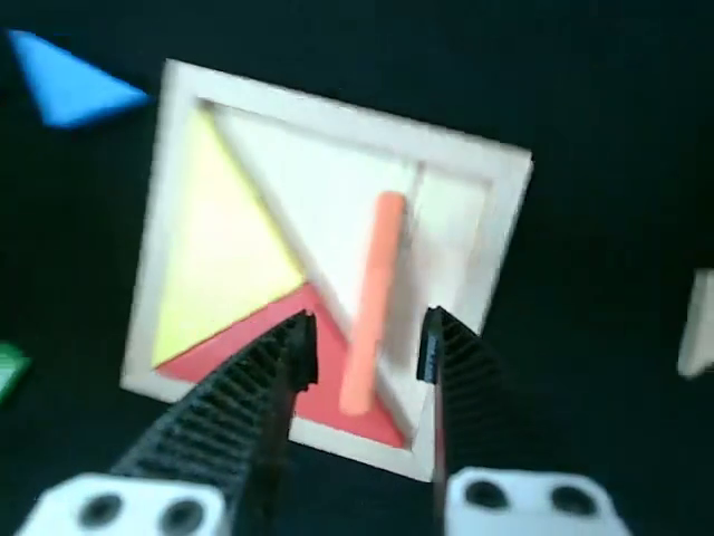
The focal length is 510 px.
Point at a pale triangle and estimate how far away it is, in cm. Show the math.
Location: (231, 261)
Edges: (174, 237), (294, 256)
Span in pixels = √((294 - 174)² + (256 - 237)²) = 121 px
Physical span ≈ 4.6 cm
Depth = focal length · physical span / span in pixels = 510 · 4.6 / 121 = 19.4 cm
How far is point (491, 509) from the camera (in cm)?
7.4
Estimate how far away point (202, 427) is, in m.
0.091
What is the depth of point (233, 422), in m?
0.091
